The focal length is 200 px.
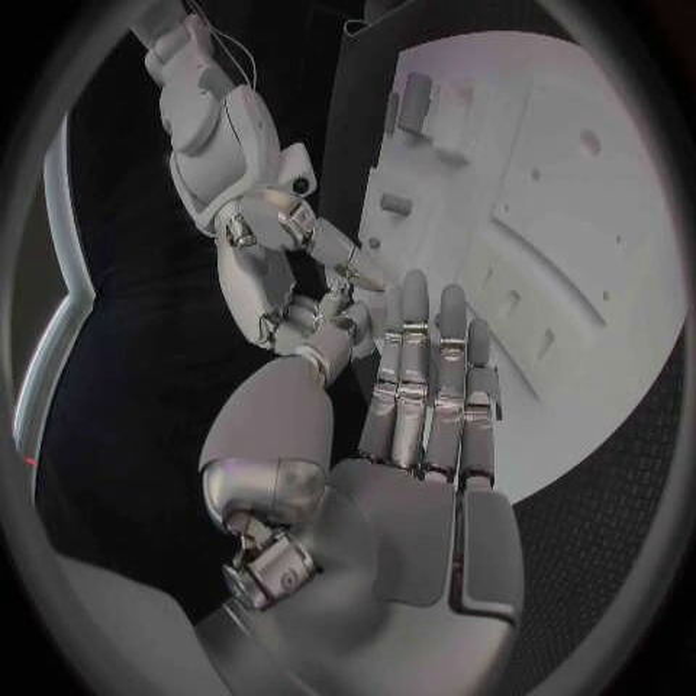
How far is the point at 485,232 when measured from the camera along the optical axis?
0.135 m

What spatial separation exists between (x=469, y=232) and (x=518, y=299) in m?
0.067

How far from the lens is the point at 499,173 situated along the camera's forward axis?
0.355 ft

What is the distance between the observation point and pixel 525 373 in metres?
0.115

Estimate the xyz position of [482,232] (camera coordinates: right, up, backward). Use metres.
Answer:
(0.113, 0.080, -0.138)

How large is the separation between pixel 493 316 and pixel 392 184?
0.616 ft

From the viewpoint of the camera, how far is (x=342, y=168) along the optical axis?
375 millimetres

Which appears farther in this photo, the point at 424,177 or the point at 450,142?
the point at 424,177

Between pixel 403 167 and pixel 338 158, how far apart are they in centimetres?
27.0

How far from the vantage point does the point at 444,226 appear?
175 mm

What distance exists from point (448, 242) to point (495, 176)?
7.1 cm

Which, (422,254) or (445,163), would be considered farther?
(422,254)

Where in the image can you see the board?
(580,290)

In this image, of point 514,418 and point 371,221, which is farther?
point 371,221

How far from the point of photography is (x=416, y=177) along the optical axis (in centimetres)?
19.3

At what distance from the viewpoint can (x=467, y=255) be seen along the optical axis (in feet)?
0.510

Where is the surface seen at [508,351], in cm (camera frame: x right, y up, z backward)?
(12.5, -0.2, -12.8)

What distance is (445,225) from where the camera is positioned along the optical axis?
172 mm
